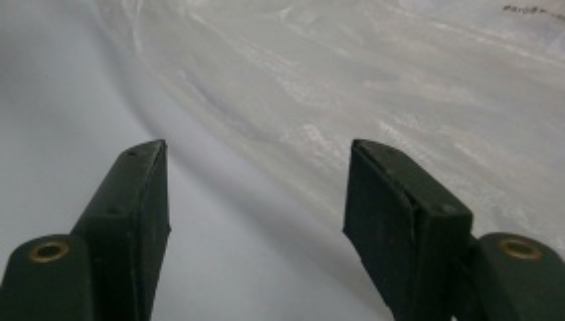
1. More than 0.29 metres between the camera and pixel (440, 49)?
no
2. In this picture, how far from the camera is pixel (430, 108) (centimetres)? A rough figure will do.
18 centimetres
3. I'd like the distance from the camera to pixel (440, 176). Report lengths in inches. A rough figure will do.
6 inches
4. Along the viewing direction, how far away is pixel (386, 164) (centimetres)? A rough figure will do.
9 centimetres
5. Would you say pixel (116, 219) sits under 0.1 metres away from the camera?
yes
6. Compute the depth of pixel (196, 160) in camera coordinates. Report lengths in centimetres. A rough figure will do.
17 centimetres
